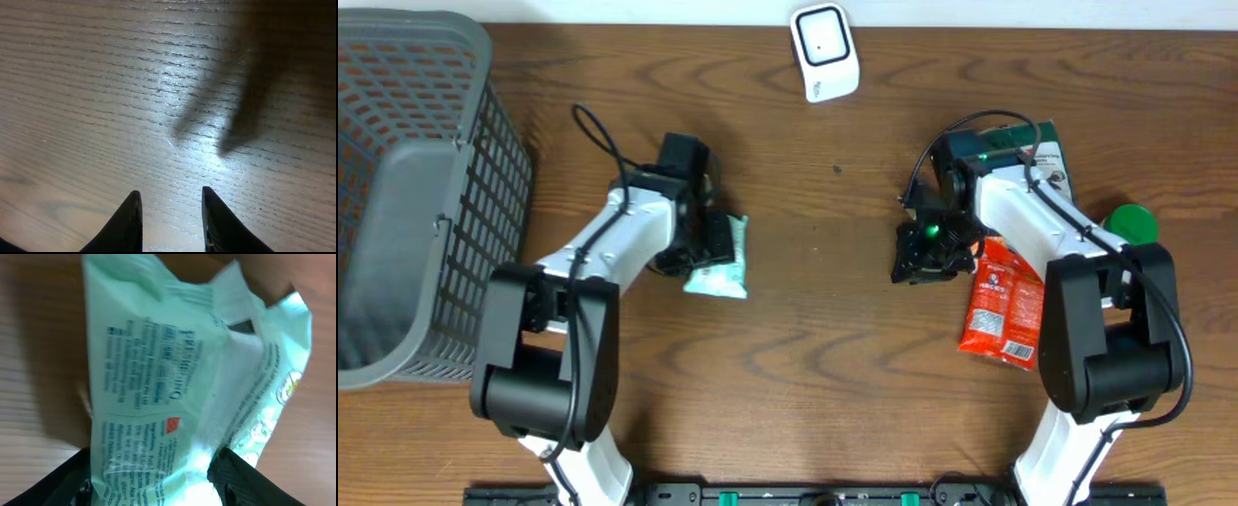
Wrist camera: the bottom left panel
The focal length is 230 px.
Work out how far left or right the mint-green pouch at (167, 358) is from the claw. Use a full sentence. The side-to-side move that centers the gripper on the mint-green pouch at (167, 358) is 5 millimetres to the right.
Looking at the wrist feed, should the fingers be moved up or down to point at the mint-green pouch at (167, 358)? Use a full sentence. Going by the hand-eye camera, the hand must shift toward the mint-green pouch at (167, 358) up.
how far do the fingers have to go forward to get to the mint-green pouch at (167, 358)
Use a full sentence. The forward distance from the fingertips along the approach axis to the mint-green pouch at (167, 358) is 6 millimetres.
